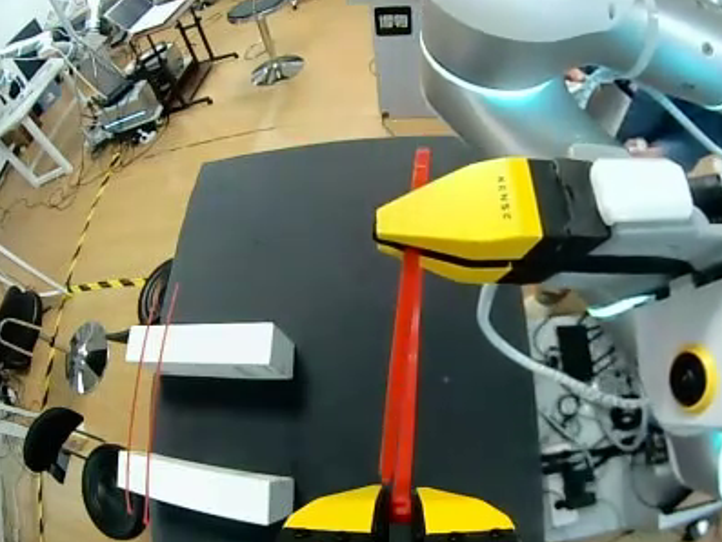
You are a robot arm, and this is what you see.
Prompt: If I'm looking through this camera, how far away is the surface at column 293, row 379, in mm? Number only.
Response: 617

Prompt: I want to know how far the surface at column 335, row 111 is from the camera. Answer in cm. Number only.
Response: 208.2

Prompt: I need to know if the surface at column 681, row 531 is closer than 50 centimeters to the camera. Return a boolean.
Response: False

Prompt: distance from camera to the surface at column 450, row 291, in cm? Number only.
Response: 65.3

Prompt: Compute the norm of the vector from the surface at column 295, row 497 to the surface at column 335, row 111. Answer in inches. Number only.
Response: 79.0

